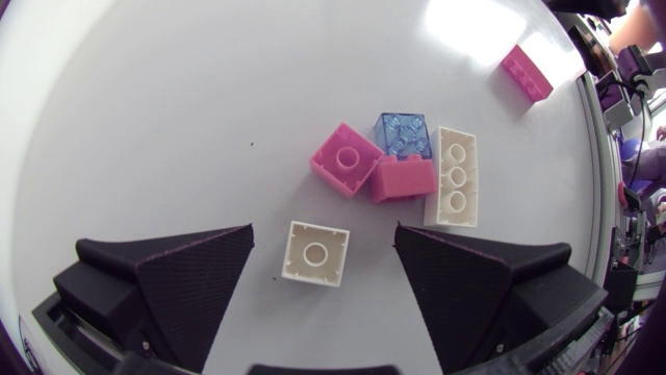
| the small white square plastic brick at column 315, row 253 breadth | 1.2 inches |
